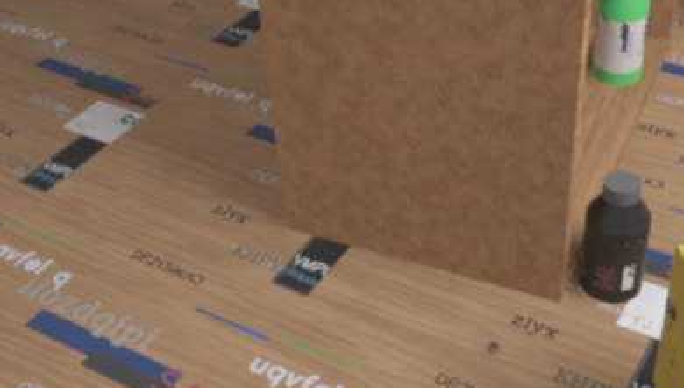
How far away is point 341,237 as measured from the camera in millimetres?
931

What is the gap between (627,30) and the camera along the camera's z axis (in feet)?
3.397

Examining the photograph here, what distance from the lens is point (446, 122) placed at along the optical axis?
31.29 inches

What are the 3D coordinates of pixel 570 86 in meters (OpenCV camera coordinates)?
(0.166, -0.078, 0.724)

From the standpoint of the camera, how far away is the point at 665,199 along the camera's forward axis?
952 mm

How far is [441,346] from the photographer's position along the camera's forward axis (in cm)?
82.7

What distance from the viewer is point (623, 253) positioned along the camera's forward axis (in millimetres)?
815

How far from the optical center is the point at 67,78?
1199 mm

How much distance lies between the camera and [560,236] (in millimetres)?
812

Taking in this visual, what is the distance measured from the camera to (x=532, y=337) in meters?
0.827
